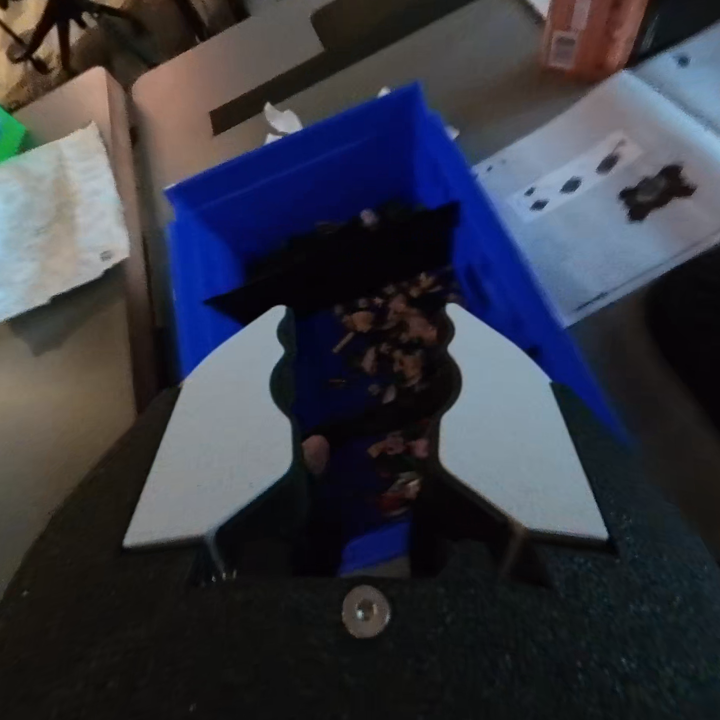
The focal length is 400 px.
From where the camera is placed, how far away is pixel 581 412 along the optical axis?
0.08 meters

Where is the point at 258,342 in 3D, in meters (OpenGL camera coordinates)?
(-0.027, 0.005, -0.108)

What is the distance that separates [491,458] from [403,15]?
57.8 centimetres

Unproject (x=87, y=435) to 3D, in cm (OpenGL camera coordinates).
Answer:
(-22.7, -6.1, -34.1)

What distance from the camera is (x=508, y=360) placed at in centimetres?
9.8

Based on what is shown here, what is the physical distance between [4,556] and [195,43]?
84.67 inches

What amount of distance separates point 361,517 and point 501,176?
31.5 centimetres

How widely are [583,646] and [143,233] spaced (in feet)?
1.72

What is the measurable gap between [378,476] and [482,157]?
0.30 meters

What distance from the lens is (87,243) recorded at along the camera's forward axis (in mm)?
388

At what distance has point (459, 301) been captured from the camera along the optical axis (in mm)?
323

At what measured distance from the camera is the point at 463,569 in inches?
2.31

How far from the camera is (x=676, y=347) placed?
264mm

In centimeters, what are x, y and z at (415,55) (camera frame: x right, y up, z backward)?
(6.4, 34.7, -42.6)

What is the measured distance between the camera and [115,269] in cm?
39.3

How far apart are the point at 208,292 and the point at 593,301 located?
0.29 meters

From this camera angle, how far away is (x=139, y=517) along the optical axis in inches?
2.66

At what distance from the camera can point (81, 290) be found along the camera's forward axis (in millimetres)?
397
